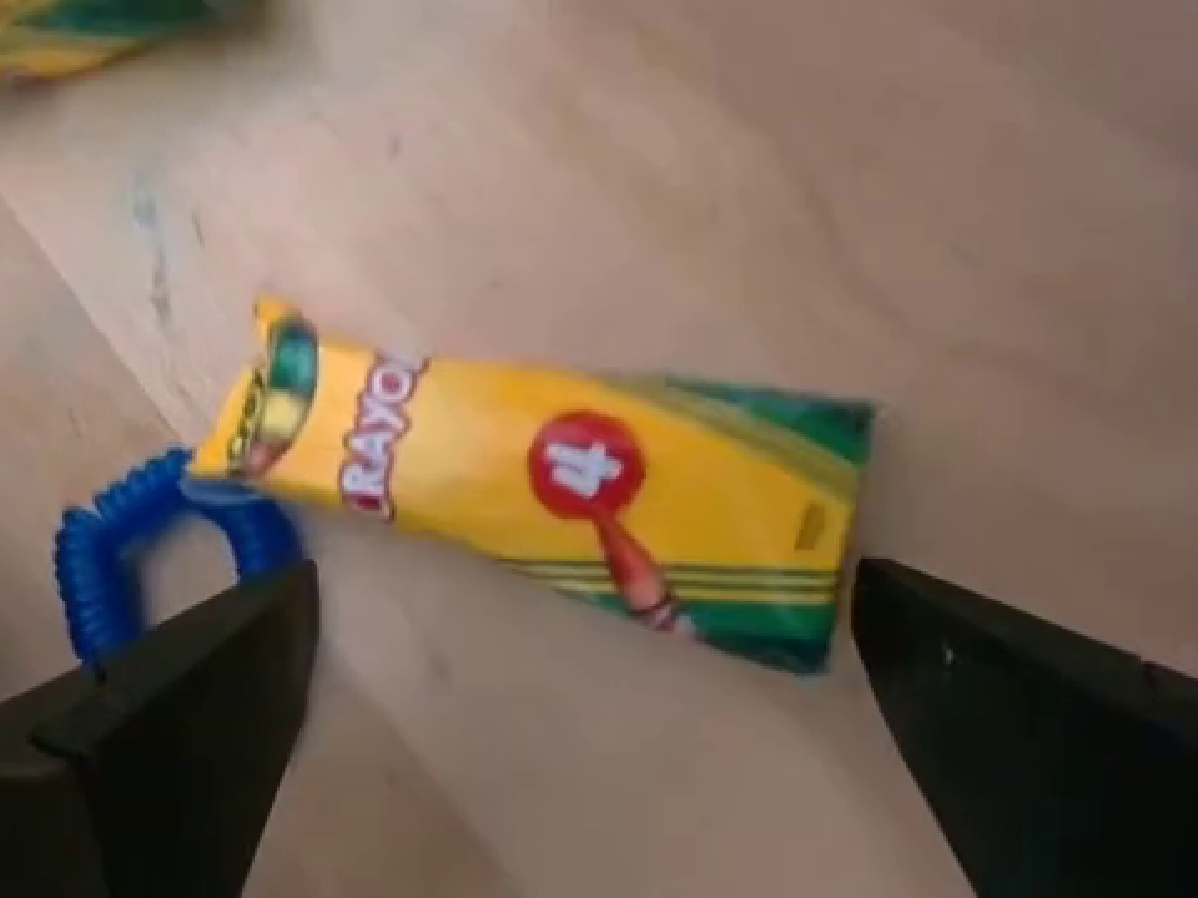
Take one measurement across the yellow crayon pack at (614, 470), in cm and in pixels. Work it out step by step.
True size ≈ 8.5 cm
Opposite edges: (257, 358), (850, 544)
Size in the image = √((850 − 257)² + (544 − 358)²) = 621 px
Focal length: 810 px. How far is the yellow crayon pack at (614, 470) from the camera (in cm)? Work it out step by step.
Depth = focal length × true size ÷ size in the image = 810 × 8.5 ÷ 621 = 11.1 cm
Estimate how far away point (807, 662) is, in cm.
10.1
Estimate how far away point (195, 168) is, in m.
0.164
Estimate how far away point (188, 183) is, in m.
0.164
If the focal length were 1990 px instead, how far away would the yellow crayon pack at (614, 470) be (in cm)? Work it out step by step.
Depth = focal length × true size ÷ size in the image = 1990 × 8.5 ÷ 621 = 27.2 cm
